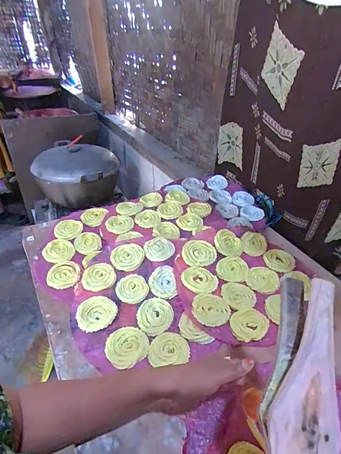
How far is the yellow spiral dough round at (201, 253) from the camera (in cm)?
69.5
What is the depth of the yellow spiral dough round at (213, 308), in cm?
58.1
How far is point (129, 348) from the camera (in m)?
0.514
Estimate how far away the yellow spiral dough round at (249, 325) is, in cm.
56.3
